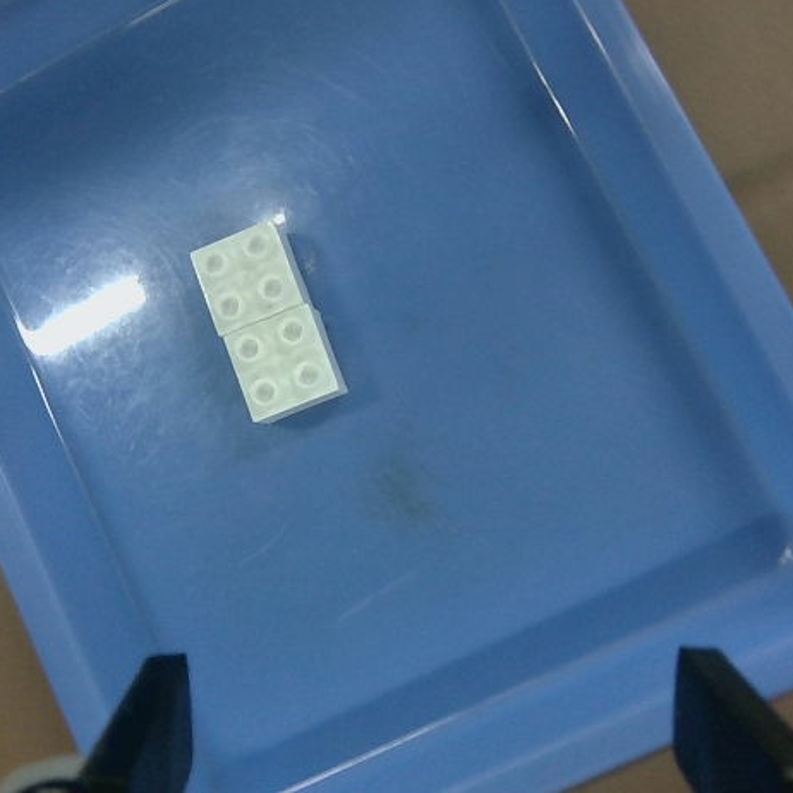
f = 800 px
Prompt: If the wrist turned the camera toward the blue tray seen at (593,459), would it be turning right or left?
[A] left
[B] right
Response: [B]

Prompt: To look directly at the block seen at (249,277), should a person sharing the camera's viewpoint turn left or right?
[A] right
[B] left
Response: [B]

